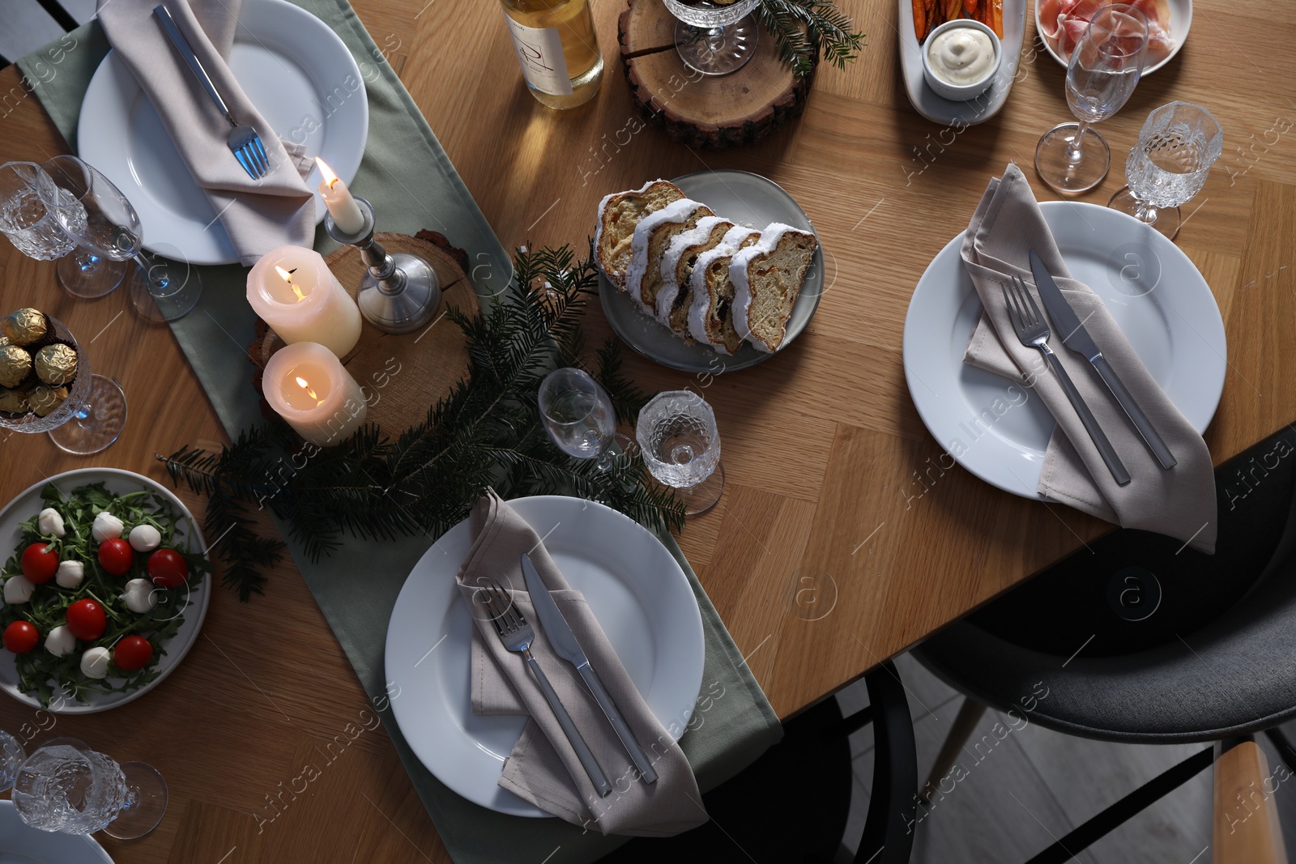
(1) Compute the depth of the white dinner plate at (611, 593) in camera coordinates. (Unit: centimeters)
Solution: Maybe 95.4 centimeters.
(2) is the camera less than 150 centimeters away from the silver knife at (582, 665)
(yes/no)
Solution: Yes.
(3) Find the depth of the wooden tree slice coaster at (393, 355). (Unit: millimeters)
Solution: Roughly 1008 millimeters from the viewpoint.
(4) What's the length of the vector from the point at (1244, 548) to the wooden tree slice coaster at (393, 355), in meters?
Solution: Roughly 0.885 meters in a straight line.
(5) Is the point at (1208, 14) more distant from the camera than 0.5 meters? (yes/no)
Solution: Yes.
